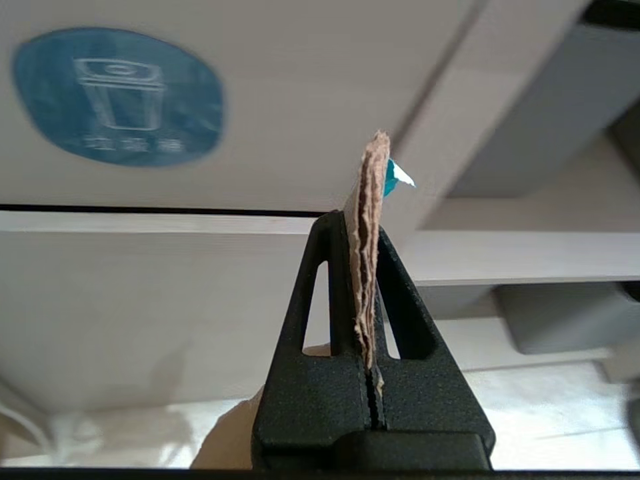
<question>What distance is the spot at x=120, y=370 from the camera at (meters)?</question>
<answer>approximately 0.540 meters</answer>
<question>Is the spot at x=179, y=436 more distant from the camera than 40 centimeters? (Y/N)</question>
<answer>Y</answer>
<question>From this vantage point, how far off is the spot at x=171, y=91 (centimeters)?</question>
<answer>approximately 22.0 centimeters</answer>
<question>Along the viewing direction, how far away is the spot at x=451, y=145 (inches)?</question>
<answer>approximately 11.2 inches</answer>
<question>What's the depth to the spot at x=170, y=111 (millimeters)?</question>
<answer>approximately 231 millimeters</answer>
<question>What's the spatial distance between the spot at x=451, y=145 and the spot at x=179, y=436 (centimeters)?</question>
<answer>approximately 66.3 centimeters</answer>
